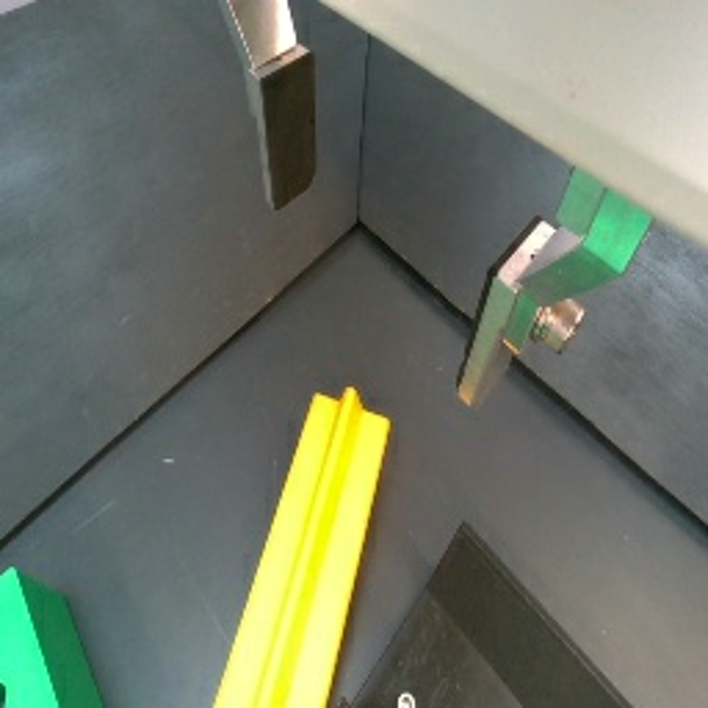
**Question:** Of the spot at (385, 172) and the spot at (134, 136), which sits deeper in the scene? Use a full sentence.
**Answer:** Of the two, the spot at (385, 172) and the spot at (134, 136), the farther is the spot at (385, 172).

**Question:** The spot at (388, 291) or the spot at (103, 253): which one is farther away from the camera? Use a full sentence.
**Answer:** Of the two, the spot at (388, 291) and the spot at (103, 253), the farther is the spot at (388, 291).

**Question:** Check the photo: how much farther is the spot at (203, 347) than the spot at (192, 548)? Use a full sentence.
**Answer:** The extra depth of the spot at (203, 347) over the spot at (192, 548) is 0.057 metres.

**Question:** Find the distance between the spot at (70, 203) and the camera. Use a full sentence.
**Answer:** The estimated depth of the spot at (70, 203) from the camera is 0.290 metres.

